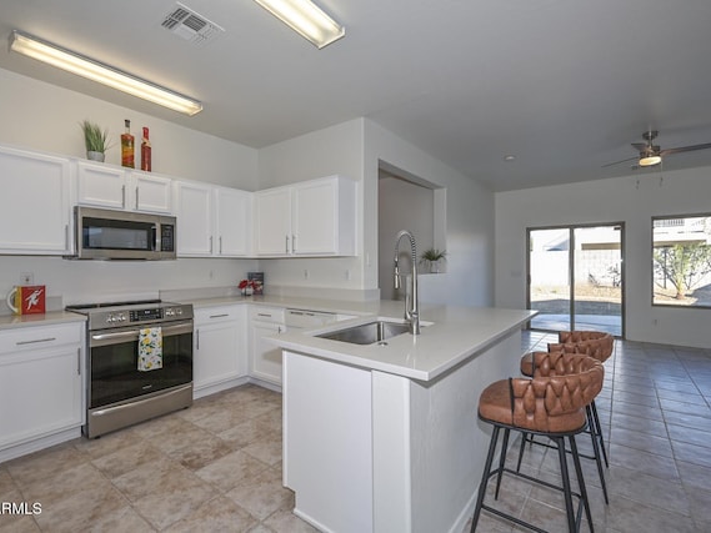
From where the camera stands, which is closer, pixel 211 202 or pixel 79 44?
pixel 79 44

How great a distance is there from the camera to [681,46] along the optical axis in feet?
8.28

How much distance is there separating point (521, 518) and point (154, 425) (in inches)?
107

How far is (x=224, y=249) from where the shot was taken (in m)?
3.89

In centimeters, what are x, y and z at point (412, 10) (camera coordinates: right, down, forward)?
(34, -154, 214)

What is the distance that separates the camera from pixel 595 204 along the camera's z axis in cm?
654

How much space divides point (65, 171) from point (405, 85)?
2.80 metres

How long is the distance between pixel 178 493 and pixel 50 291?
2082 mm

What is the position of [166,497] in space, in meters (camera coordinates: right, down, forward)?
(-1.07, 1.30, 1.99)

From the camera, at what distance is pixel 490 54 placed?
259 centimetres

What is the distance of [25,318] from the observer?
8.17 feet

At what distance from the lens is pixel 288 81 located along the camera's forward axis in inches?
116

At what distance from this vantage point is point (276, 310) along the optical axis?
3.49 metres

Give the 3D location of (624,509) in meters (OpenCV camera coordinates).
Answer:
(1.46, 1.32, 1.94)

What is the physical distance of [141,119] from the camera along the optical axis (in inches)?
139

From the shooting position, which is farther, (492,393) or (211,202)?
(211,202)

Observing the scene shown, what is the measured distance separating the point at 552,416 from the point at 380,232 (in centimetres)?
517

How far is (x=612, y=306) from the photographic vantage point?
6467mm

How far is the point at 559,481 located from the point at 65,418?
3.35 metres

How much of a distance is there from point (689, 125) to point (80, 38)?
571 centimetres

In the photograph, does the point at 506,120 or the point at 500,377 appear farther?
the point at 506,120

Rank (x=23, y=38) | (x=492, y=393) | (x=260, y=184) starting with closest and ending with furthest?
(x=492, y=393), (x=23, y=38), (x=260, y=184)

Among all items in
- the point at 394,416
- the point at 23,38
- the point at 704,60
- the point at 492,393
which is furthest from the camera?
the point at 704,60
